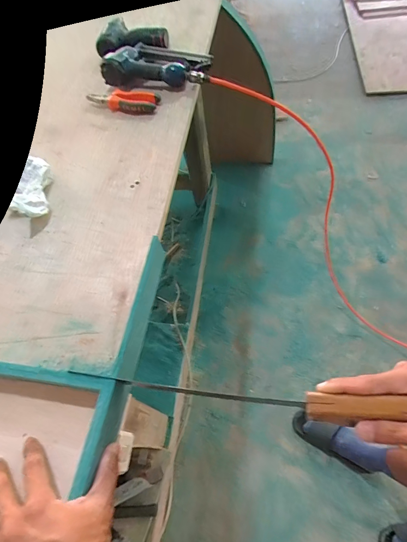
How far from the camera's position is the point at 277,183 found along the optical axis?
5.269ft

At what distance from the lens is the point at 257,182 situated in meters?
1.632

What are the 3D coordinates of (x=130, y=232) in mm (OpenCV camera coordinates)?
(-123, -64, 511)

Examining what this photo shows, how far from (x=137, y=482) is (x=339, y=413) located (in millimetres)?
714

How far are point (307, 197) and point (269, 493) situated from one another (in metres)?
1.275

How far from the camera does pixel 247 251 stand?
1.371 metres

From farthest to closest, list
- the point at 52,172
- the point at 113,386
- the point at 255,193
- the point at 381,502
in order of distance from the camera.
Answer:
the point at 255,193 > the point at 381,502 > the point at 52,172 > the point at 113,386

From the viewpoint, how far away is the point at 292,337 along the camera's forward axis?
1221mm

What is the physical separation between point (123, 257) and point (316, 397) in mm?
332

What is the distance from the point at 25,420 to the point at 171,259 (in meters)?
1.085

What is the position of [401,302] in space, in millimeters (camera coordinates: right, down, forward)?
(778, 125, 1200)

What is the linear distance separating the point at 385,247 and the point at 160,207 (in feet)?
3.950

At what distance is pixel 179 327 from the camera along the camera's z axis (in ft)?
3.423

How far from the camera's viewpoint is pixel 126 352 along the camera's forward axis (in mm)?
363

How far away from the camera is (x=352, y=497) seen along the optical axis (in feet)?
3.035

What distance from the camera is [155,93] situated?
0.697 metres

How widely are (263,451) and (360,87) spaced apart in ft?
6.761

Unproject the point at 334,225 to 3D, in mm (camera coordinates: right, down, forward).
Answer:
(626, -218, 1466)

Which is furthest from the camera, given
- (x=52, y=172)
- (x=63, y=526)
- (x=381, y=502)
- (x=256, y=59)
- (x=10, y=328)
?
(x=256, y=59)

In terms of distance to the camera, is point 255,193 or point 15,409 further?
point 255,193

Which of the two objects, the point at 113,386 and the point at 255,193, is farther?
the point at 255,193

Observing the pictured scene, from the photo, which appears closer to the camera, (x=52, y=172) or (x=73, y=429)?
(x=73, y=429)

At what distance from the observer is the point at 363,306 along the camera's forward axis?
1218 millimetres
